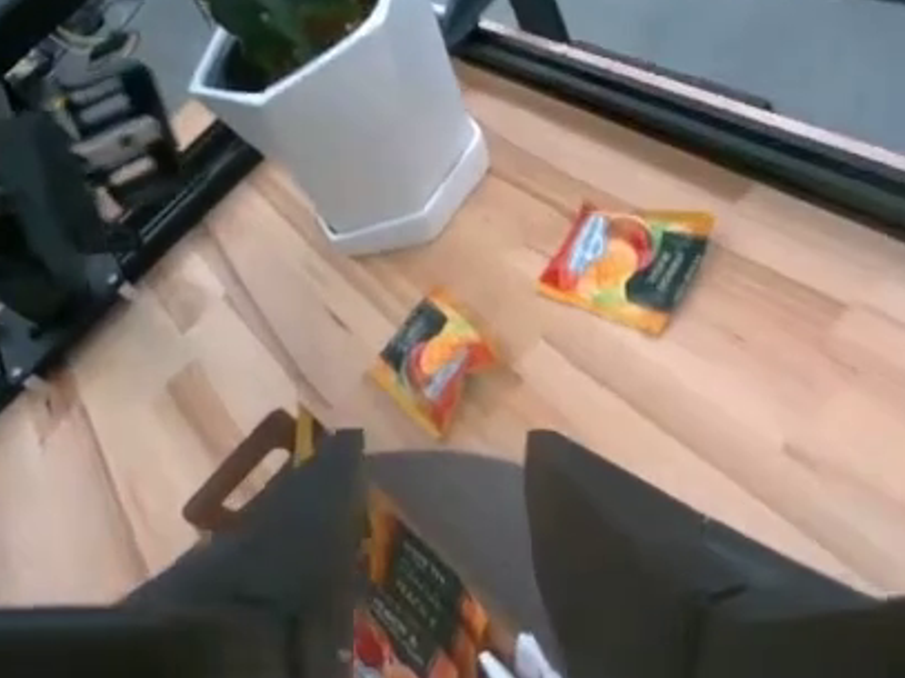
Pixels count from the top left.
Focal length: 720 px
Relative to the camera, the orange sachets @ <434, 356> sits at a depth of 15.4 inches.
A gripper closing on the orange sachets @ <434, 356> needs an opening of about 2.4 inches.
